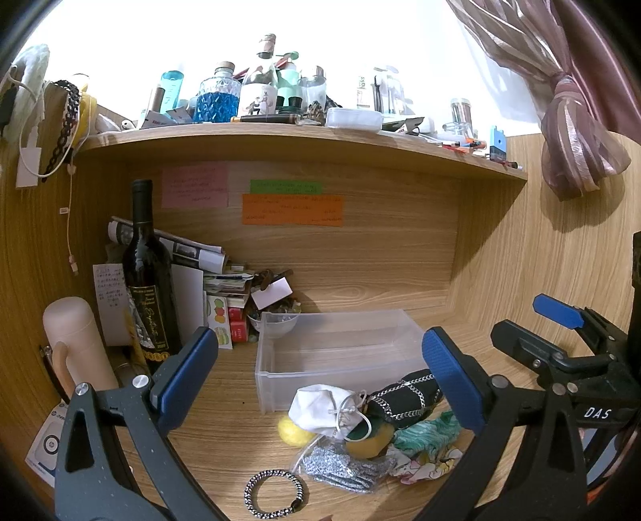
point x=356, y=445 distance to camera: 18.8 centimetres
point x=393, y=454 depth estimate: 18.6 centimetres
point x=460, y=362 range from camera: 7.5 centimetres
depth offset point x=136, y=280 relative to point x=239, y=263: -24.8 centimetres
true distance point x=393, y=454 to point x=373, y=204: 45.8 centimetres
